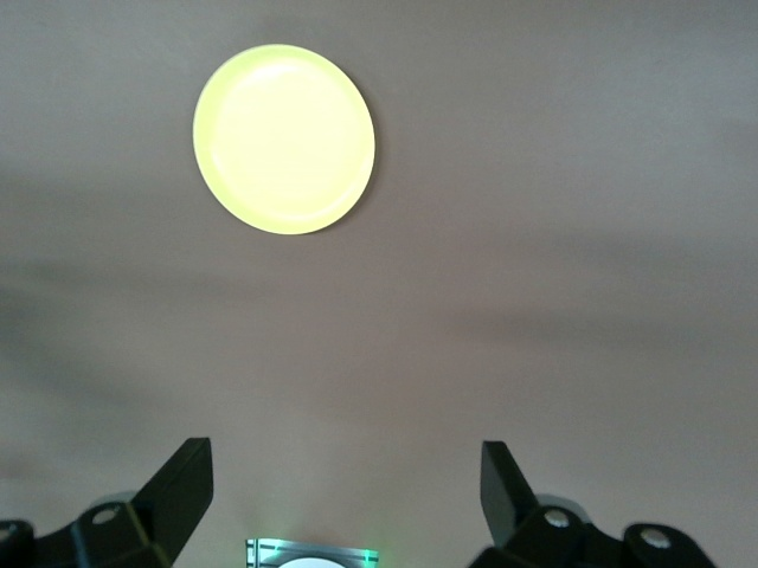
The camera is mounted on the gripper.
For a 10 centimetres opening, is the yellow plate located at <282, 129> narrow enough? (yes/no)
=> No.
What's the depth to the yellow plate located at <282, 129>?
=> 47.0 centimetres.
